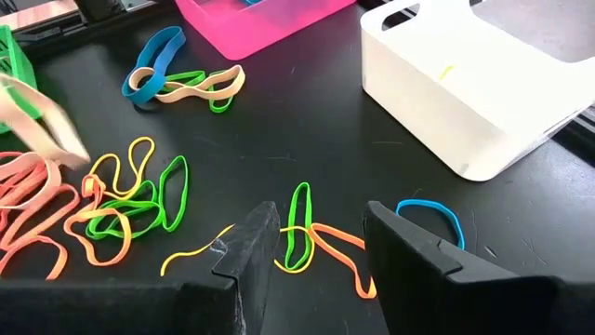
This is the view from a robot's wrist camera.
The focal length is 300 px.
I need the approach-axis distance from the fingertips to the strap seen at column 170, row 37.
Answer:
Roughly 38.3 centimeters
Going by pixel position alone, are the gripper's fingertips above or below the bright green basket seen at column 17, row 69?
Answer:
Below
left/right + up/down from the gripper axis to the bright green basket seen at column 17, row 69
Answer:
Left by 34.0 centimeters, then up by 3.7 centimeters
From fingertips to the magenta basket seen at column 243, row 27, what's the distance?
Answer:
Roughly 33.3 centimeters
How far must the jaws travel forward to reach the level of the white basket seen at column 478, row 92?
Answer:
Roughly 24.3 centimeters
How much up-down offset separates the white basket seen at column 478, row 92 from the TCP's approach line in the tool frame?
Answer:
Up by 1.4 centimeters
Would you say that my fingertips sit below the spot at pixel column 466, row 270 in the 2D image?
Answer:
No
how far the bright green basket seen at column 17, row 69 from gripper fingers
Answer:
Roughly 43.8 centimeters
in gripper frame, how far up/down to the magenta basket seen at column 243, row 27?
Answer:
Up by 8.4 centimeters
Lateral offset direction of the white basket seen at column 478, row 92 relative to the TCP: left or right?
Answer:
Right
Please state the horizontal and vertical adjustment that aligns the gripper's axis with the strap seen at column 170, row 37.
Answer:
Left by 19.6 centimeters, then up by 7.5 centimeters
